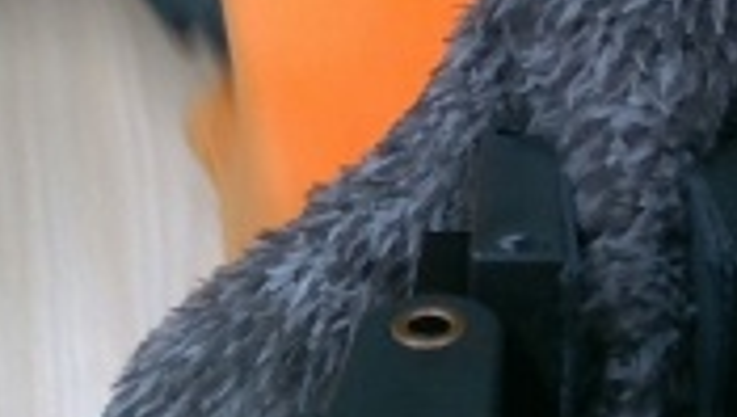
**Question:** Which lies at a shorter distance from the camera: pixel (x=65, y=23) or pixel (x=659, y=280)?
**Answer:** Pixel (x=659, y=280).

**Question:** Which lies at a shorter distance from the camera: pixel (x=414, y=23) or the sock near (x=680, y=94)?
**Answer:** The sock near (x=680, y=94).

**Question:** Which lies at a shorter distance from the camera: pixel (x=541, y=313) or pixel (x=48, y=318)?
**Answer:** Pixel (x=541, y=313).

